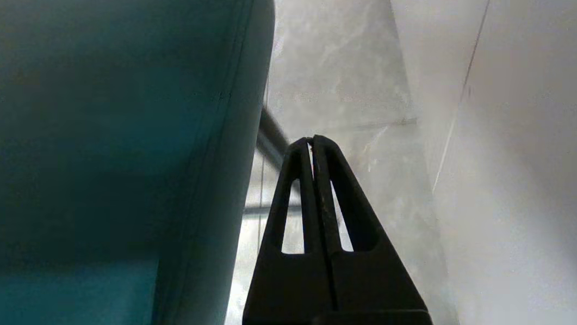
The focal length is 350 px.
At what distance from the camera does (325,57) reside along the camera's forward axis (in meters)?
0.989

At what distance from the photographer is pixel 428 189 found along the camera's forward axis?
0.723m

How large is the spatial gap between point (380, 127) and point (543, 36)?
0.636 m

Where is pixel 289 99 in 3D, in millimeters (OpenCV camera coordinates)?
(0, -167, 941)

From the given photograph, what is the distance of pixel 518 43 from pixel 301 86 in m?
0.746

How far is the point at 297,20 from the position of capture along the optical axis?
43.13 inches

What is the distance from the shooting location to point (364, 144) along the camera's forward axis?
821mm

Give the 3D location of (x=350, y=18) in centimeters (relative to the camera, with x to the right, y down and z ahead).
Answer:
(18.3, -42.9, 104.5)

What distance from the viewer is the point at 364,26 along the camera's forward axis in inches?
39.98

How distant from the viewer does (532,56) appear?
0.710 feet

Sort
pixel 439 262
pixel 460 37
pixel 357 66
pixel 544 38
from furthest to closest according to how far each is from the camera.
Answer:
pixel 357 66
pixel 439 262
pixel 460 37
pixel 544 38

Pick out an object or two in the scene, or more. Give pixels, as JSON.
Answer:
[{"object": "teal stool", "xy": [99, 127]}]

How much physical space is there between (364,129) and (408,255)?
308mm

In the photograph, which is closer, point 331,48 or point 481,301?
point 481,301

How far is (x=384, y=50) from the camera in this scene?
0.952 metres

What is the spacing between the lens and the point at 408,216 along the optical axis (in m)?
0.711

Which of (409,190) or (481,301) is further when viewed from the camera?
(409,190)

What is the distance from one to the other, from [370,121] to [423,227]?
0.929 ft
